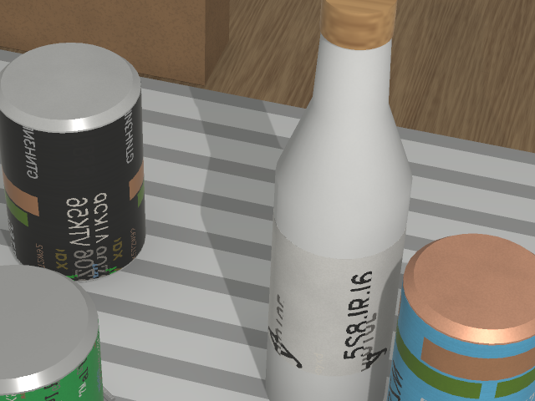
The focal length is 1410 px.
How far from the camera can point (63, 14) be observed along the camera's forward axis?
2.245 metres

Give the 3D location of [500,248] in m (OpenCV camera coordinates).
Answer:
(0.100, 0.021, 0.609)

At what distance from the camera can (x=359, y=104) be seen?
1.885 feet

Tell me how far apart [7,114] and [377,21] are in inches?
8.84

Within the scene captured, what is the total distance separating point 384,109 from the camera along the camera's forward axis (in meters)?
0.586

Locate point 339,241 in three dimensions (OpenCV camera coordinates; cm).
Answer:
(3.1, 1.7, 60.4)

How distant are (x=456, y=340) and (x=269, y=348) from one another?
0.131 metres

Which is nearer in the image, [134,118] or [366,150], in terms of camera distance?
[366,150]

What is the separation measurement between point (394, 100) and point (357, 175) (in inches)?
66.00

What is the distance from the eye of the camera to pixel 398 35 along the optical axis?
7.844 feet

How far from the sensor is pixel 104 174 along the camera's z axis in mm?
711

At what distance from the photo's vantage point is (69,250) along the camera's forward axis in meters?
0.737

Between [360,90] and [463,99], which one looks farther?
[463,99]

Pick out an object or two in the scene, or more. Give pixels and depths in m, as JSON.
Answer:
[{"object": "bottle", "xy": [339, 219], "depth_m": 0.596}]

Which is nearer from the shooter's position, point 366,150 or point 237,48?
point 366,150

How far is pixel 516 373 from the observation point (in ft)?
1.927

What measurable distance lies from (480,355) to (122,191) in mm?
232

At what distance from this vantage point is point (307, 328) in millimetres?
643
